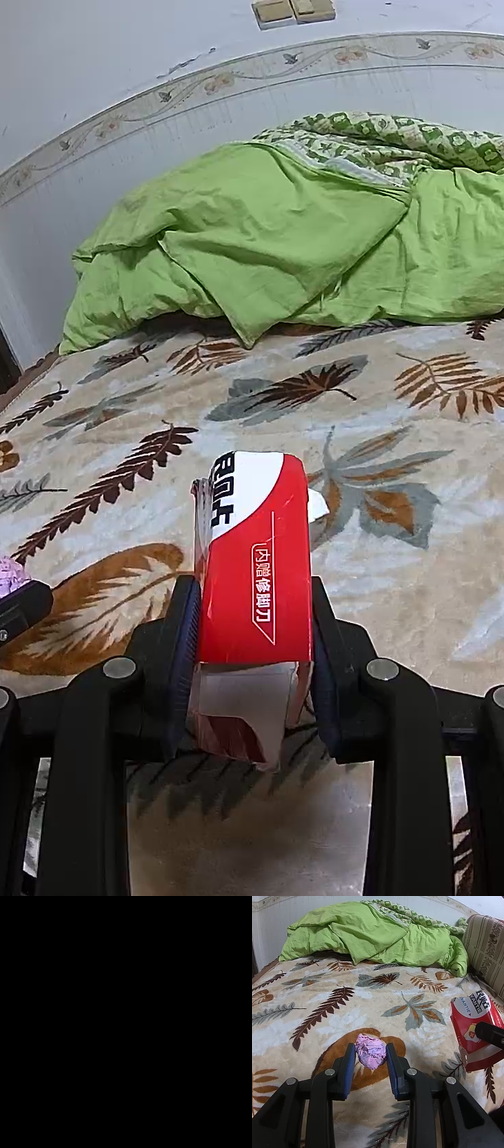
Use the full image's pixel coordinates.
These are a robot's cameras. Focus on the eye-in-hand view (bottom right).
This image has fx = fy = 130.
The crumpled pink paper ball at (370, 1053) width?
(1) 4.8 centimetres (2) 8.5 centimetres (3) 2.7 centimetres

3

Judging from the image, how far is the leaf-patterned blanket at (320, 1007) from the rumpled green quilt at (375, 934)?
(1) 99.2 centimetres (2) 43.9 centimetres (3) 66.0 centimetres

2

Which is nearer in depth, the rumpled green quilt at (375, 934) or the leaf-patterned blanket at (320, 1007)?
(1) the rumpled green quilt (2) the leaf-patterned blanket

2

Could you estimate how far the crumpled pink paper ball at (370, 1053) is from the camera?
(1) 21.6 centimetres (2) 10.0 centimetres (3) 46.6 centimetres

2

